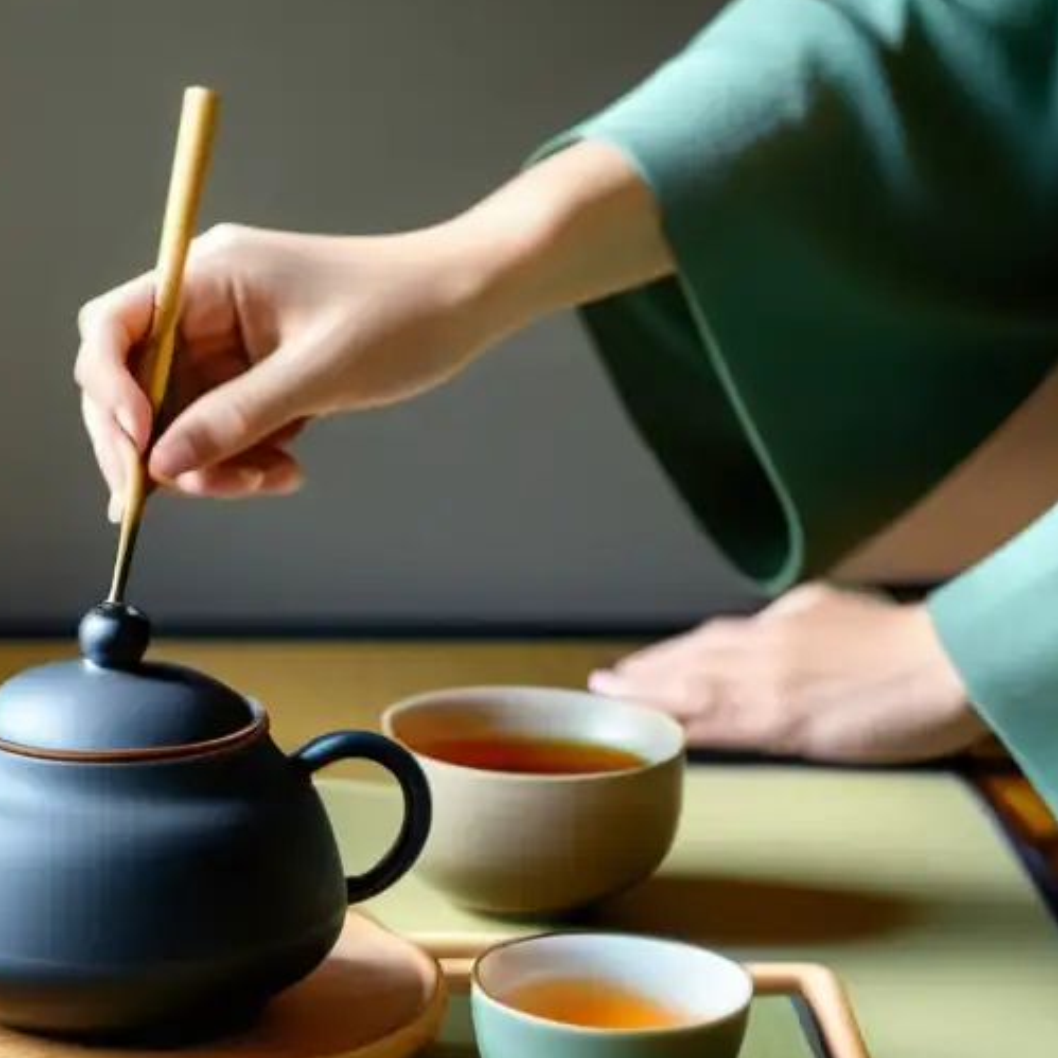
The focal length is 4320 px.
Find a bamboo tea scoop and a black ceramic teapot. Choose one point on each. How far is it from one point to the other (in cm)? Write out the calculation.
Bamboo tea scoop: at (168, 308), depth ≈ 134.9 cm
Black ceramic teapot: at (107, 847), depth ≈ 125.6 cm
Offset across the image ≈ 16.7 cm
Depth offset = 134.9 − 125.6 = 9.3 cm
Total distance = √(offset across the image² + depth offset²) = √(16.7² + 9.3²) = 19.1 cm
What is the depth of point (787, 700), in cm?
171.9
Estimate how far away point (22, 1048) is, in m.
1.292
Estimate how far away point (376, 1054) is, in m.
1.287
